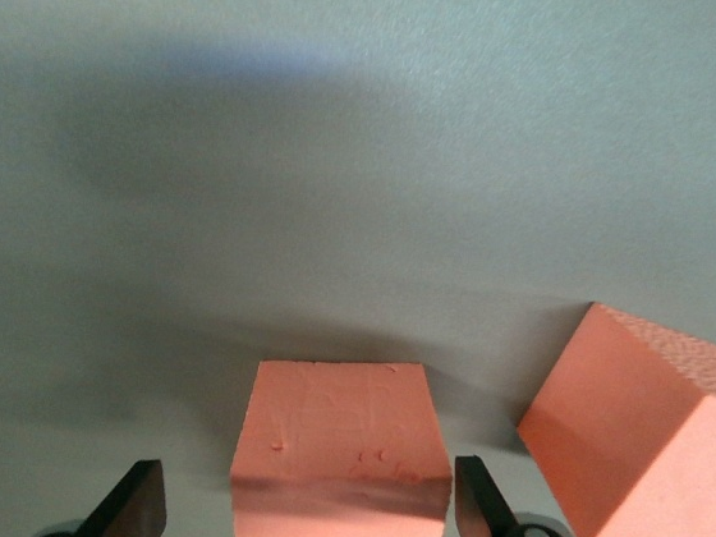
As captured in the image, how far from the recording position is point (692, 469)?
136mm

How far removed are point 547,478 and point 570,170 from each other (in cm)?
10.6

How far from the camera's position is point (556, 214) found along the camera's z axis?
0.169 meters

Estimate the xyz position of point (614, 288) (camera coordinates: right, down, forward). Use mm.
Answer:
(93, 7, 181)

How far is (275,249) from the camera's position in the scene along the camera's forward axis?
168 mm

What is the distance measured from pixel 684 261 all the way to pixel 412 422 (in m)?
0.114

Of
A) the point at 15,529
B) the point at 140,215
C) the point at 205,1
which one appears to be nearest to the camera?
the point at 205,1

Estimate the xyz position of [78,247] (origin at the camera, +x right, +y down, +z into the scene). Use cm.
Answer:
(-9.5, -0.7, 16.4)

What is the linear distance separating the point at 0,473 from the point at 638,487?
0.235m

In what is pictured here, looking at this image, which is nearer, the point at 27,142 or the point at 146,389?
the point at 27,142

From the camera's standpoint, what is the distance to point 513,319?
183 millimetres

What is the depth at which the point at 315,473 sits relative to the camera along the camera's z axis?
13.5 cm

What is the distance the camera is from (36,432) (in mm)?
190

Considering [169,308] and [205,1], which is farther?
[169,308]

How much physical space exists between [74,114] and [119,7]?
0.034 meters

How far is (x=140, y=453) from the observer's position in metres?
0.196

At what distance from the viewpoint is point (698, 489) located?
0.455ft

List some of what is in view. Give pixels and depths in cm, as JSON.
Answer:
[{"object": "orange block", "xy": [336, 469], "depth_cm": 13.7}]
